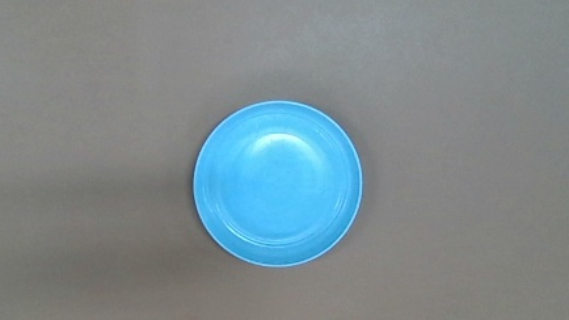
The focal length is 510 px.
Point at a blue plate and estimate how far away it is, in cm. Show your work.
Position in the image: (277, 171)
Opposite edges: (194, 183), (361, 183)
Apparent size = 361 − 194 = 167 px
True size ≈ 19.5 cm
Distance = focal length × true size / apparent size = 510 × 19.5 / 167 = 59.6 cm
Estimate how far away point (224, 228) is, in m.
0.616
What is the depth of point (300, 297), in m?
0.646
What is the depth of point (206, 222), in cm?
60.7
